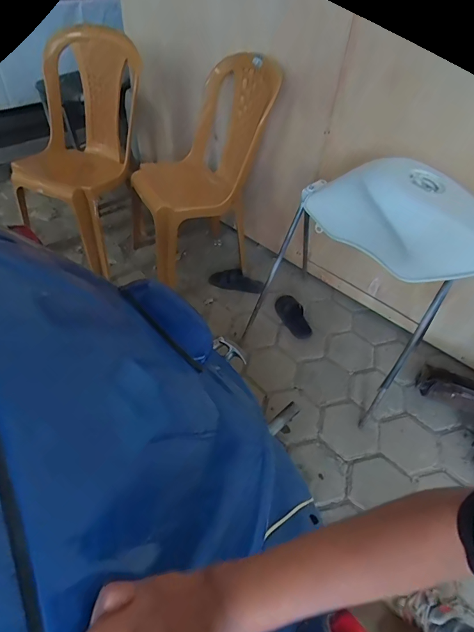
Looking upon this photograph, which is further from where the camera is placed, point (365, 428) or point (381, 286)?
point (381, 286)

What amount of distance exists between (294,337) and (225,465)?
80.5 centimetres

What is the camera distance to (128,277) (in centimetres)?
183.0

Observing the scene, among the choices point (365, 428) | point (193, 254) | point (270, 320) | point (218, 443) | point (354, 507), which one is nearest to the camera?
point (218, 443)

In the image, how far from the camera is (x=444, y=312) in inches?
52.01

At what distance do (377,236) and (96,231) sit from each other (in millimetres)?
1141

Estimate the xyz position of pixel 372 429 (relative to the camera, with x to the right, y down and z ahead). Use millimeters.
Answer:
(472, 397, 1291)

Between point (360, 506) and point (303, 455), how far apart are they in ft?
0.709

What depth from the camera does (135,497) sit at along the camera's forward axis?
77.4cm

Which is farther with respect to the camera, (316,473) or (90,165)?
(90,165)

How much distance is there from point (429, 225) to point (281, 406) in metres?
0.759

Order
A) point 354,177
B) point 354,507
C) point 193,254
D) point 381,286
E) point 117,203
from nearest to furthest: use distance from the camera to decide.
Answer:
point 354,177 → point 354,507 → point 381,286 → point 193,254 → point 117,203

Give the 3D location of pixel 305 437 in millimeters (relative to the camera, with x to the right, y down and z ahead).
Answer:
(228, 406, 1239)

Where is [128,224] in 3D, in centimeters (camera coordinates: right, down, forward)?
(-55.9, -47.2, 192.7)

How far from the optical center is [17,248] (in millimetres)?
615

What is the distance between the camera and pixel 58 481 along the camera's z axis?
2.278 ft

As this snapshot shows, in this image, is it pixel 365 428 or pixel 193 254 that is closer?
pixel 365 428

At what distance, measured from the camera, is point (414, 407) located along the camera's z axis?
1.351 metres

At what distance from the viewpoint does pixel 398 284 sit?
53.20 inches

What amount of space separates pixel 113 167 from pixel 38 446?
56.56 inches

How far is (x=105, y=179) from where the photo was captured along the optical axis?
1781 mm

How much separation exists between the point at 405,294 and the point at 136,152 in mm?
1967

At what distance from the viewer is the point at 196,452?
0.813m
